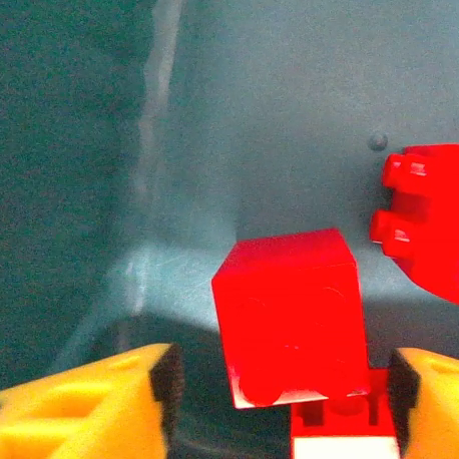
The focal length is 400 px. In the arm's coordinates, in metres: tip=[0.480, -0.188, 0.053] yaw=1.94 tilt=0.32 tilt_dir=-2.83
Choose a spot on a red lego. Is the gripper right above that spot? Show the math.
Red lego: pixel (287, 289)
Where the gripper would land: (285, 365)
Gap right in the picture ≈ 0.001 m
Gap up in the picture ≈ 0.022 m
Picture right, in the arm's axes = (cos(yaw), sin(yaw)) = (cos(1.94), sin(1.94)) = (-0.361, 0.933)
Picture up, in the arm's axes = (-sin(yaw), cos(yaw)) = (-0.933, -0.361)
Move = gap right · picture right + gap up · picture up = 0.001 · (-0.361, 0.933) + 0.022 · (-0.933, -0.361) = (-0.021, -0.007) m
New position = tip + move = (0.480, -0.188) + (-0.021, -0.007) = (0.459, -0.195) m
Length of the move = √((-0.021)² + (-0.007)²) = 0.022 m
Lined up (within 0.02 m)? 0.022 ≥ 0.02, so no
